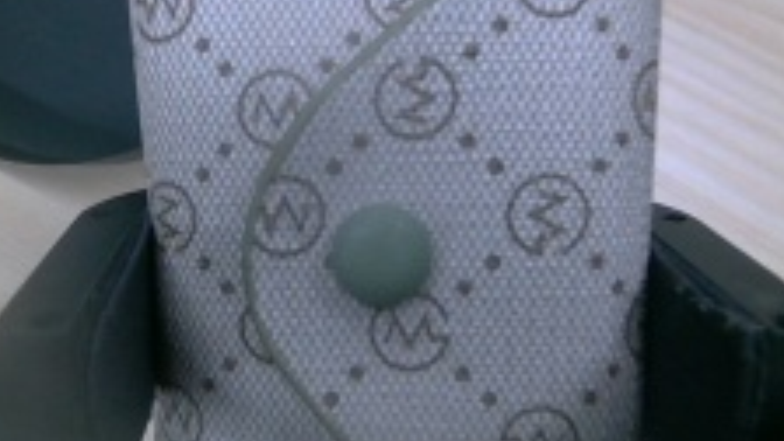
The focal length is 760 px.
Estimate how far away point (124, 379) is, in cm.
7.8
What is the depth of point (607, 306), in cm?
7.8
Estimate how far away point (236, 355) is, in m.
0.082
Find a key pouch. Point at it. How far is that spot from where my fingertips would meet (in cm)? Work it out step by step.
Where the fingertips would meet: at (370, 243), depth ≈ 11.2 cm
Key pouch: at (397, 33), depth ≈ 7.5 cm
Ahead = object depth − fingertip depth = 7.5 − 11.2 = -3.7 cm
Right of the fingertips ≈ 0.0 cm
Down from the fingertips ≈ -2.3 cm
Total distance = √(ahead² + right² + down²) = √((-3.7)² + 0.0² + (-2.3)²) = 4.4 cm
